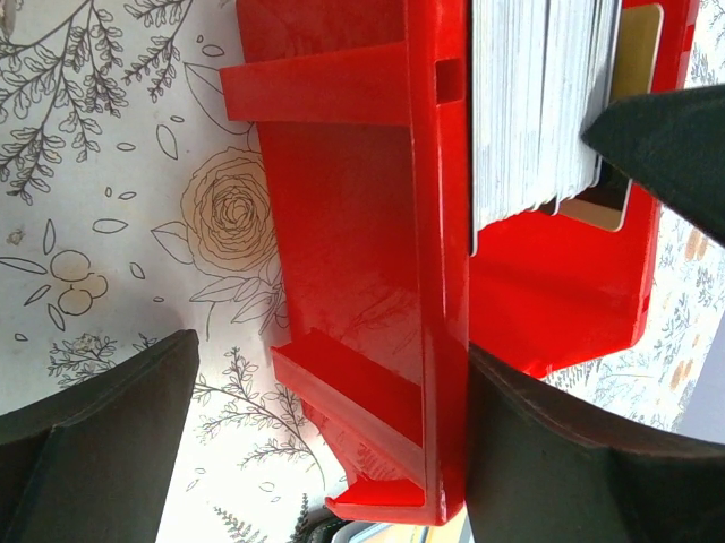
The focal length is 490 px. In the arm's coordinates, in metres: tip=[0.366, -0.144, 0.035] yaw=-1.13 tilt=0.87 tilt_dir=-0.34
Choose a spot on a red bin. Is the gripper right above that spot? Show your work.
Red bin: pixel (352, 204)
Where the gripper would land: (318, 337)
Gap right in the image ~ -0.005 m (as if seen from straight overhead; perspective puts the point's pixel right of the landing spot)
Gap up in the image ~ 0.043 m
Image right, in the arm's axes = (cos(yaw), sin(yaw)) = (cos(-1.13), sin(-1.13)) = (0.427, -0.904)
Image up, in the arm's axes = (-sin(yaw), cos(yaw)) = (0.904, 0.427)
Move = gap right * image right + gap up * image up = -0.005 * (0.427, -0.904) + 0.043 * (0.904, 0.427) = (0.037, 0.023) m
New position = tip + move = (0.366, -0.144) + (0.037, 0.023) = (0.403, -0.121) m
Distance to move = sqrt(0.037**2 + 0.023**2) = 0.044 m
Lined up (within 0.02 m)? 0.044 >= 0.02, so no
